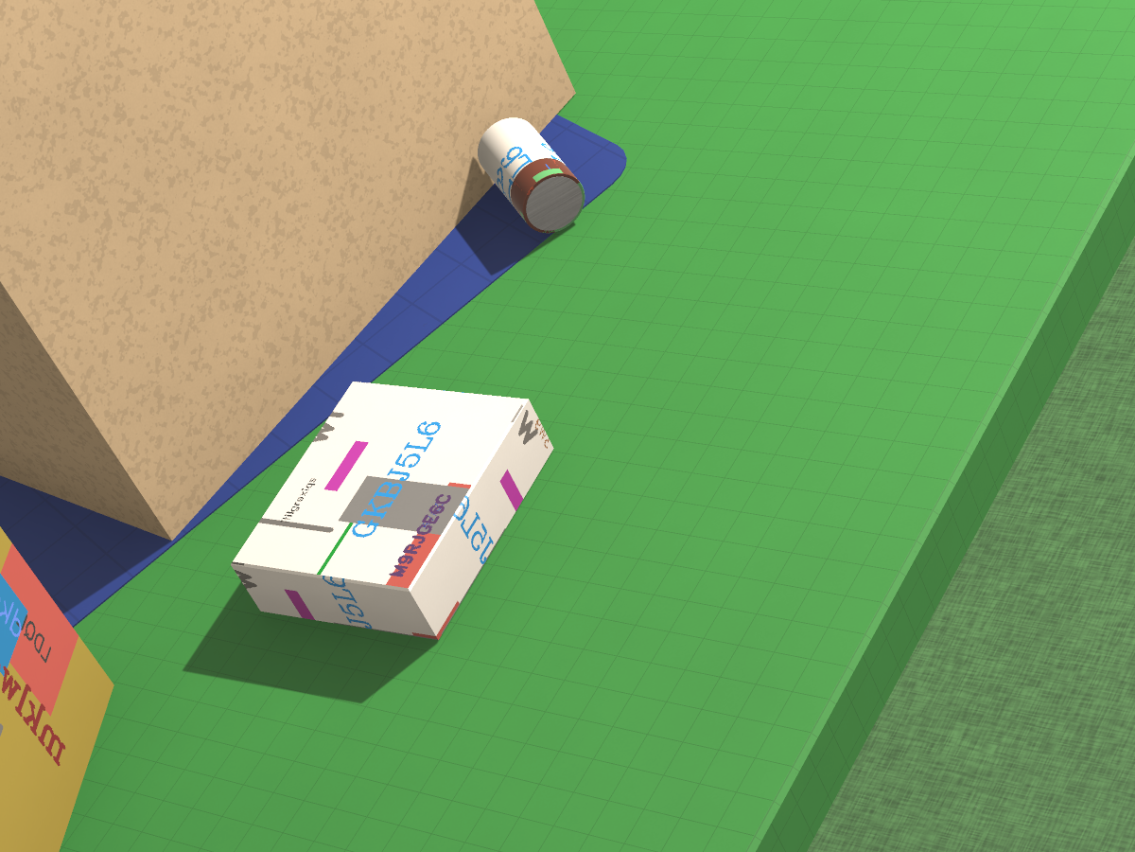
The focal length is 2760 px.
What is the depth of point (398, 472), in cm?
96.6
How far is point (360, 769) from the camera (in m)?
0.909
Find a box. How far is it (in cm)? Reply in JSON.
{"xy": [394, 508], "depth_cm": 95.3}
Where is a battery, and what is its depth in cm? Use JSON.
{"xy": [531, 175], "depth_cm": 106.4}
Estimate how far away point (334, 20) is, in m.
1.029
